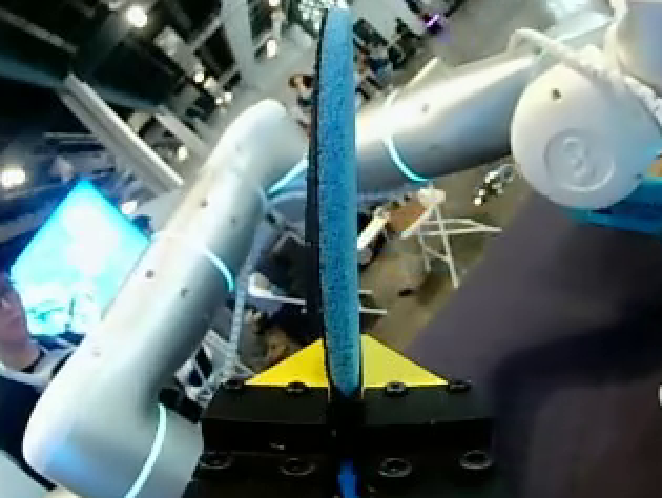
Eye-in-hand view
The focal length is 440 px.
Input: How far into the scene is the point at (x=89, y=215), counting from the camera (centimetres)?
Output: 174.9cm
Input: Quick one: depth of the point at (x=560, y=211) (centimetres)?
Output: 86.2cm
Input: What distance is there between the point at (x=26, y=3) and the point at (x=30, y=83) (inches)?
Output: 48.4in
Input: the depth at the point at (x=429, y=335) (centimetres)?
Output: 98.0cm
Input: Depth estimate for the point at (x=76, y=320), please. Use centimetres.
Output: 174.2cm
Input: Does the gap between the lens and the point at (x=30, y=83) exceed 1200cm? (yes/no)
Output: no
